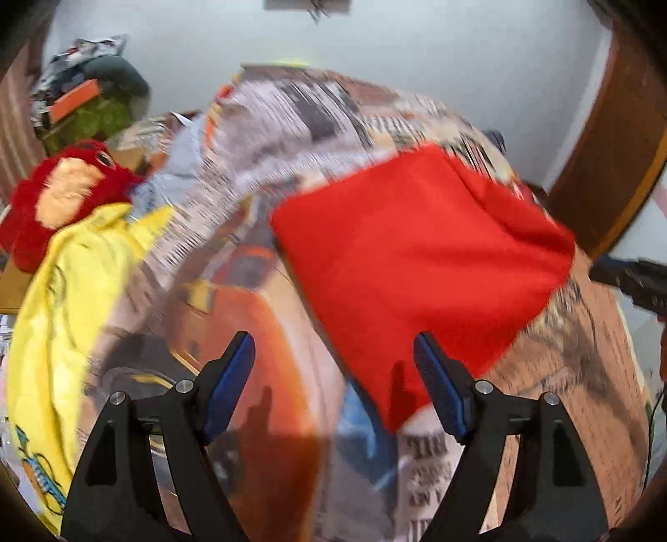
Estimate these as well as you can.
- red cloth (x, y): 417,258
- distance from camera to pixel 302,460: 14.3 centimeters
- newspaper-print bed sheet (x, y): 258,292
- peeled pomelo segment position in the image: no peeled pomelo segment in view
